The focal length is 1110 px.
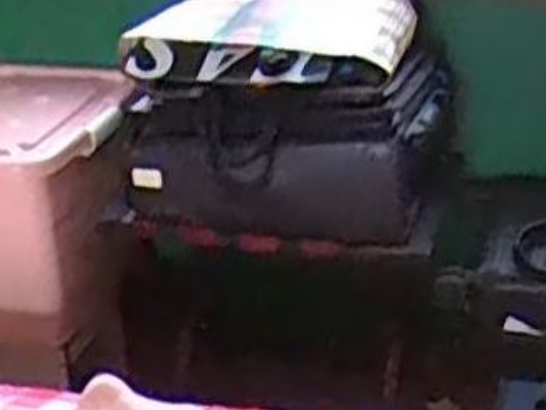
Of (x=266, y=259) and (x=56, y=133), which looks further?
(x=56, y=133)

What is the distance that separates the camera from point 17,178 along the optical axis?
6.245 feet

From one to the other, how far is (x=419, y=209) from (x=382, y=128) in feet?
0.515

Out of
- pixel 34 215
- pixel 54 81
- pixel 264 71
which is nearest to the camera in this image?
pixel 264 71

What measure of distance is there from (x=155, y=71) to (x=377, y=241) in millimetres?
468

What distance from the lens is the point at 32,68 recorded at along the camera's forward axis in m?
2.230

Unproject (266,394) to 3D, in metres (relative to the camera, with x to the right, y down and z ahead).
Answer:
(-0.012, 0.367, 2.176)

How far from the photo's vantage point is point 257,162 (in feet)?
6.049

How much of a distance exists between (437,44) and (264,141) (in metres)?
0.442

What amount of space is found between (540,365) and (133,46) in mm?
882

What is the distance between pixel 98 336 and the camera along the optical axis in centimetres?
213.1

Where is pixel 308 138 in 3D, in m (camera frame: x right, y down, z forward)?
(0.057, -0.107, 1.792)

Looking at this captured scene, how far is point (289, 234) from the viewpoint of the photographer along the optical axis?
188.2 cm

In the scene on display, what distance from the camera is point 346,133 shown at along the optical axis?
1.790 metres

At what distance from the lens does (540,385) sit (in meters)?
1.954

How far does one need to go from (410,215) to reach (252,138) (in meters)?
0.298

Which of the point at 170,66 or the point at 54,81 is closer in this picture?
the point at 170,66

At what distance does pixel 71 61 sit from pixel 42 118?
6.11 inches

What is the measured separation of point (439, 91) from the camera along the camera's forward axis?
1.981 metres

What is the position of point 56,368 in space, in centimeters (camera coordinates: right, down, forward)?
(-41.5, 31.5, 219.2)

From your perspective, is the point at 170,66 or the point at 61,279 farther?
the point at 61,279

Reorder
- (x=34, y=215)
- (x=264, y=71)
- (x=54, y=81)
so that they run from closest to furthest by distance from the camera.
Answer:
(x=264, y=71) → (x=34, y=215) → (x=54, y=81)

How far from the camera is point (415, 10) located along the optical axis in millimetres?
1974
